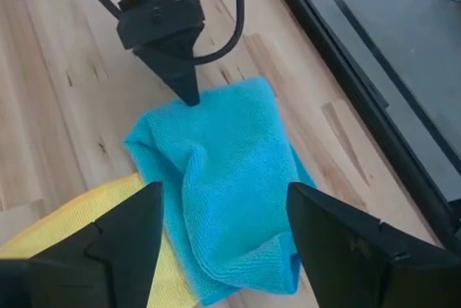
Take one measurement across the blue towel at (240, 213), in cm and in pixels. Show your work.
True size ≈ 16.8 cm
Endpoints: (193, 107), (276, 292)
Apparent size = √((276 - 193)² + (292 - 107)²) = 203 px
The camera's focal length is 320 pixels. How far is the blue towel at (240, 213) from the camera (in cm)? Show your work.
Distance = focal length · true size / apparent size = 320 · 16.8 / 203 = 26.5 cm
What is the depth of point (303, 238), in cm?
9.2
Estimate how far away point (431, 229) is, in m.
0.347
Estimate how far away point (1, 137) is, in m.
0.273
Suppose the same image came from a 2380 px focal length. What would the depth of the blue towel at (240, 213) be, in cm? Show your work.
Distance = focal length · true size / apparent size = 2380 · 16.8 / 203 = 197.0 cm
